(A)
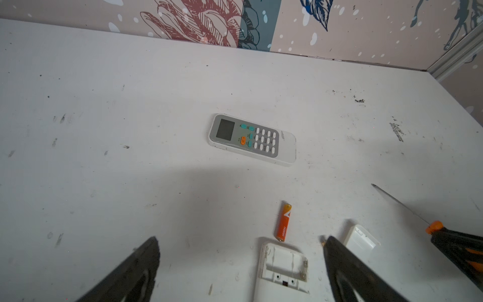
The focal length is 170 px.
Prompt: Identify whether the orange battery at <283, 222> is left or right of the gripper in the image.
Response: right

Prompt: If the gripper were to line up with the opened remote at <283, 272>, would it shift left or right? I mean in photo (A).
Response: right

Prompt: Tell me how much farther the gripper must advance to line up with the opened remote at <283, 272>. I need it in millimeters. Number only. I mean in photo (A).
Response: 46

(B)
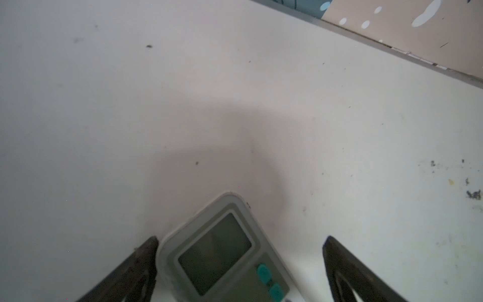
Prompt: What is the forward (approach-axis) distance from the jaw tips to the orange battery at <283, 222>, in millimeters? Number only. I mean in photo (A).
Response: 87

